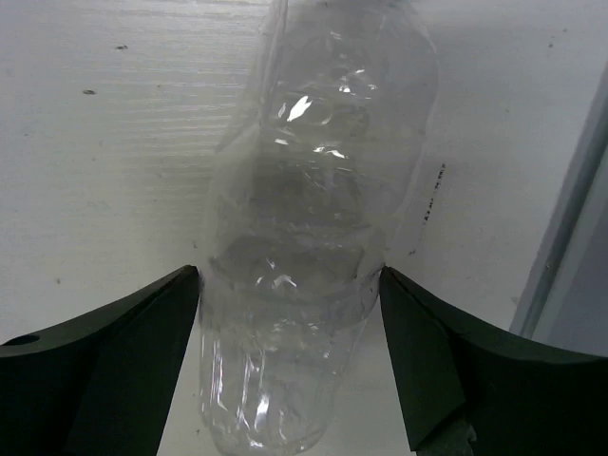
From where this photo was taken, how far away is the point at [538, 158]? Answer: approximately 14.9 centimetres
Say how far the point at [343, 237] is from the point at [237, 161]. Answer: approximately 5.4 centimetres
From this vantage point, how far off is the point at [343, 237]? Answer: approximately 15.7 centimetres
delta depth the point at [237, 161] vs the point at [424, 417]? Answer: approximately 5.3 centimetres
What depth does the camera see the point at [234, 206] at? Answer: approximately 15.4 centimetres
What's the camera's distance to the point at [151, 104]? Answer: approximately 14.0 centimetres
